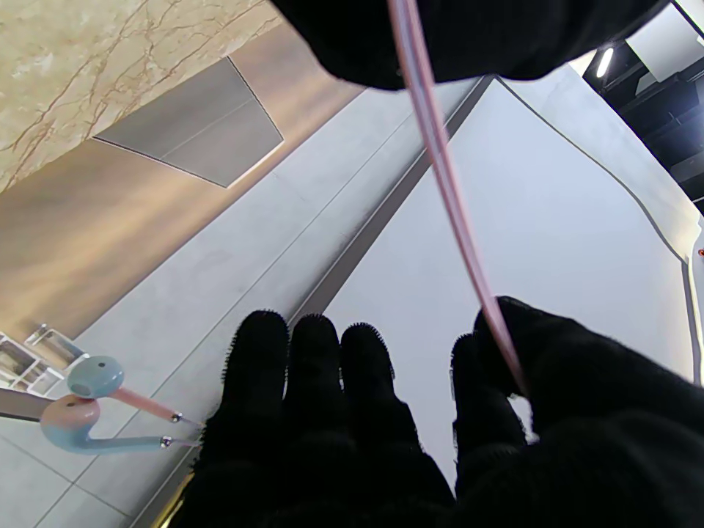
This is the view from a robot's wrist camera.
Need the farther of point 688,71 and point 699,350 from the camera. point 688,71
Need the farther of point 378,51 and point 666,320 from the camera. point 666,320
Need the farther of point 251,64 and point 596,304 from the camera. point 596,304
